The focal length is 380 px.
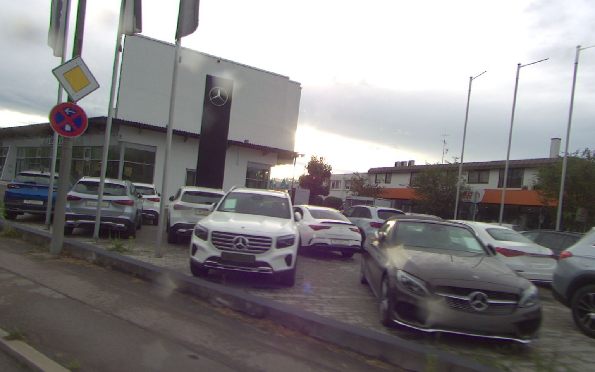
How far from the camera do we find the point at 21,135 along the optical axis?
39.8 metres

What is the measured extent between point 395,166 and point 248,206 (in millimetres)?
43240

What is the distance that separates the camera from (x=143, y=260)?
7521mm

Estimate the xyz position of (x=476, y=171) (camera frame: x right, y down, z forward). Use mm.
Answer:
(18272, -1426, 38839)

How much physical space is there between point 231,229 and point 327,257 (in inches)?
215

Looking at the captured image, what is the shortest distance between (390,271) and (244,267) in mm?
2319

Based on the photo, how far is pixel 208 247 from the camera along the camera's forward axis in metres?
6.01

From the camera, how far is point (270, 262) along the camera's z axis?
597 cm

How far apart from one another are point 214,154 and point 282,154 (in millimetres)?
14392

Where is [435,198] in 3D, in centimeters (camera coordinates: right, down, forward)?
(1251, 109, 3449)

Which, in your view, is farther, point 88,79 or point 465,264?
point 88,79

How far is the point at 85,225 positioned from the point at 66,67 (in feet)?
14.7

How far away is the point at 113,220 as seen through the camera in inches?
396

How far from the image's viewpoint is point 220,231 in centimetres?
599

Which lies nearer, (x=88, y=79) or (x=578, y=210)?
(x=88, y=79)

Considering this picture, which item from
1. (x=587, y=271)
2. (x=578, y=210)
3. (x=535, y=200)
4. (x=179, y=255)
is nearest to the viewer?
(x=587, y=271)

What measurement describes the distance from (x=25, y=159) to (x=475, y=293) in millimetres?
45447

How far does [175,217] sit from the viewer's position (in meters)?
10.2

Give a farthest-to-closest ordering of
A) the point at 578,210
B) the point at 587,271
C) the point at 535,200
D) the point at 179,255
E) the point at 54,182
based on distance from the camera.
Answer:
the point at 535,200 > the point at 578,210 > the point at 54,182 > the point at 179,255 > the point at 587,271

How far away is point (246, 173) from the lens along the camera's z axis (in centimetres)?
3012

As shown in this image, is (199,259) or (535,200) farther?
(535,200)

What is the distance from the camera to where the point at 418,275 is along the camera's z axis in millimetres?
4378

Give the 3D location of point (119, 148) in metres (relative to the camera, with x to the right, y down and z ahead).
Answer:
(-13.37, -2.64, 29.22)
